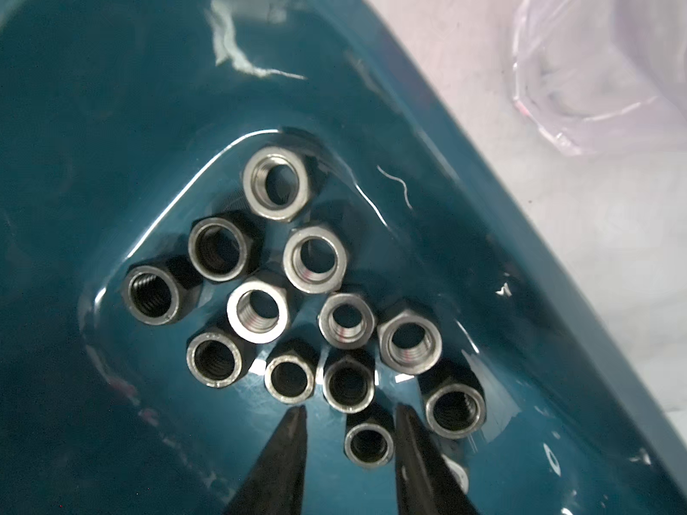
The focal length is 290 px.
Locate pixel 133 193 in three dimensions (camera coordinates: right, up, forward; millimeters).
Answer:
(-77, 22, 110)

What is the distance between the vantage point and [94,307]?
0.13 meters

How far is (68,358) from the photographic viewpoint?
0.403ft

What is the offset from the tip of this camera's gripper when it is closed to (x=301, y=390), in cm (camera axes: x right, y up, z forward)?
(-2.1, 0.0, 2.3)

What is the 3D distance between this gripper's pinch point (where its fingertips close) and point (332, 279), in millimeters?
45

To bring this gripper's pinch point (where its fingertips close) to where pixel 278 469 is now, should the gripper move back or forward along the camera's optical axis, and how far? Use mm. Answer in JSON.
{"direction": "back", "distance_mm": 27}

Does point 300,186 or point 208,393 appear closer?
point 300,186

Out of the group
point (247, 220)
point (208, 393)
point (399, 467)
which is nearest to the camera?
point (399, 467)

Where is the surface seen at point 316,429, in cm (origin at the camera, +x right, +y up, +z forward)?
(-1.2, -7.2, 13.1)

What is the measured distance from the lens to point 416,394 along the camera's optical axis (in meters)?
0.12

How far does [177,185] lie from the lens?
0.12 m

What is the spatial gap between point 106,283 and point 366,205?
0.12 metres

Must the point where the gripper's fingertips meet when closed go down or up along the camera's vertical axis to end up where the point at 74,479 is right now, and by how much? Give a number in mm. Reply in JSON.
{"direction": "down", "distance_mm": 26}

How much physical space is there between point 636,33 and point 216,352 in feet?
0.60

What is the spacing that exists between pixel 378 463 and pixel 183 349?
0.314ft

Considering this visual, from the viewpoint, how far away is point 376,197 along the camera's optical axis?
0.359 feet

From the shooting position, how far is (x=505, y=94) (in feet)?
0.32

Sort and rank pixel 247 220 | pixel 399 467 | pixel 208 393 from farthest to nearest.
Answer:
pixel 208 393
pixel 247 220
pixel 399 467

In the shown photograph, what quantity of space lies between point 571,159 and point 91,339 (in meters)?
0.20

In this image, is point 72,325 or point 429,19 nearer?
point 429,19

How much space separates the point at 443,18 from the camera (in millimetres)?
95

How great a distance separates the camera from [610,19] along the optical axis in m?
0.09

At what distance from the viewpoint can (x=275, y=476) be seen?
0.216 ft

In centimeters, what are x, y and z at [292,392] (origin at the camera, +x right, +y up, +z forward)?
(-2.1, -5.1, 11.8)

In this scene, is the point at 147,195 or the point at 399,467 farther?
the point at 147,195

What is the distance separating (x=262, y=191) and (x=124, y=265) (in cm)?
7.1

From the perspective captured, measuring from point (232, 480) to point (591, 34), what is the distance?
219 mm
